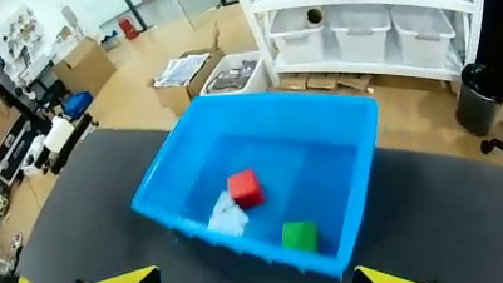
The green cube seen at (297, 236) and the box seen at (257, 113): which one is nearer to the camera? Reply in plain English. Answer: From the camera's viewpoint, the closer of the green cube seen at (297, 236) and the box seen at (257, 113) is the green cube.
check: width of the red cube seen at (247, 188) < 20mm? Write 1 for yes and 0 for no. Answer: 0
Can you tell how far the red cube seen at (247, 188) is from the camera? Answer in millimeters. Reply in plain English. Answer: Looking through the camera, the red cube seen at (247, 188) is about 272mm away.
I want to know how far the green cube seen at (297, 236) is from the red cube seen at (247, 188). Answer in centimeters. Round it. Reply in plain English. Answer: The estimated distance from the red cube seen at (247, 188) to the green cube seen at (297, 236) is 7cm.
